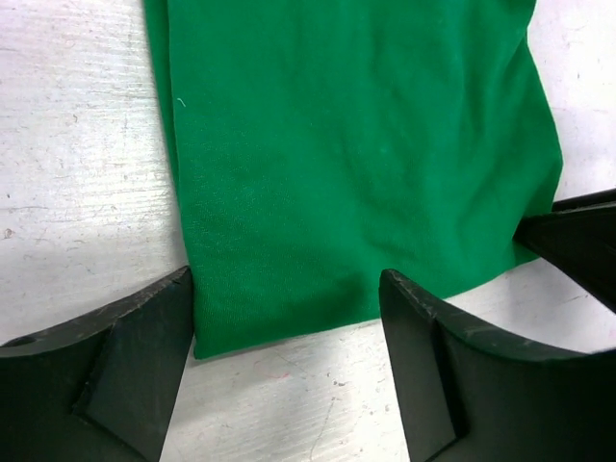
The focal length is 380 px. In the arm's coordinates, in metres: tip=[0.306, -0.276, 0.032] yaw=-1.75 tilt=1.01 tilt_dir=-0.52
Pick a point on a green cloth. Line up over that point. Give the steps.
Green cloth: at (353, 139)
Spot straight below the gripper: (281, 276)
Error right in the picture: about 0.035 m
Error up in the picture: about 0.061 m
Picture right, in the arm's axes = (cos(yaw), sin(yaw)) = (cos(-1.75), sin(-1.75)) = (-0.178, -0.984)
Picture up, in the arm's axes = (-sin(yaw), cos(yaw)) = (0.984, -0.178)
Move = error right * picture right + error up * picture up = 0.035 * (-0.178, -0.984) + 0.061 * (0.984, -0.178) = (0.054, -0.045) m
New position = tip + move = (0.306, -0.276) + (0.054, -0.045) = (0.360, -0.321) m
Length of the move = sqrt(0.054^2 + (-0.045)^2) = 0.070 m
Lined up to begin with (within 0.02 m)? 0.070 >= 0.02, so no
